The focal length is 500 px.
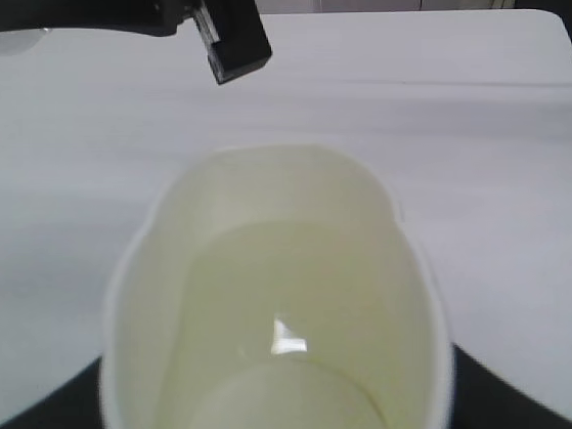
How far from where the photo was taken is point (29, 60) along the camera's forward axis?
53.2 centimetres

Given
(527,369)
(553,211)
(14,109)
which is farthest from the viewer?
(14,109)

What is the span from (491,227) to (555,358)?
0.081 metres

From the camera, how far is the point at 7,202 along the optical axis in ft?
1.103

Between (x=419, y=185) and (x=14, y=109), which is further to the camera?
(x=14, y=109)

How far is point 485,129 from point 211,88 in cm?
22.7

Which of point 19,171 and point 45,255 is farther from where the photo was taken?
point 19,171

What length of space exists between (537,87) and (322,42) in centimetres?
20.1

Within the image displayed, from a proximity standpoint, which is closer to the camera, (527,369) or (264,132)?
(527,369)

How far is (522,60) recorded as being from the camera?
41.7 cm

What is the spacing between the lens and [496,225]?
0.904ft

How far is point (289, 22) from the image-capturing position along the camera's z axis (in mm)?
544

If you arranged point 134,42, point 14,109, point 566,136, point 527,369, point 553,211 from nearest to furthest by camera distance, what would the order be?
point 527,369 → point 553,211 → point 566,136 → point 14,109 → point 134,42

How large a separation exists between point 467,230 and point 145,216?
18.4 centimetres

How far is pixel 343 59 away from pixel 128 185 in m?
0.232

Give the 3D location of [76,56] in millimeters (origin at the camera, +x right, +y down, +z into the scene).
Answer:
(-222, -167, 528)

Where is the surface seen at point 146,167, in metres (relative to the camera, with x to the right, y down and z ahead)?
(-0.098, -0.033, 0.352)

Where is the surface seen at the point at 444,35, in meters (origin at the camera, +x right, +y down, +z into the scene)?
(0.148, -0.167, 0.473)

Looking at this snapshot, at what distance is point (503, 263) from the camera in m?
0.254

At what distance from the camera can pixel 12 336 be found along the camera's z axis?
0.812ft

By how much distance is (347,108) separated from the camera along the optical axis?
15.27 inches

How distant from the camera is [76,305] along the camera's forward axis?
25.9 cm

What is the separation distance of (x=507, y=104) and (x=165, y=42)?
348 mm
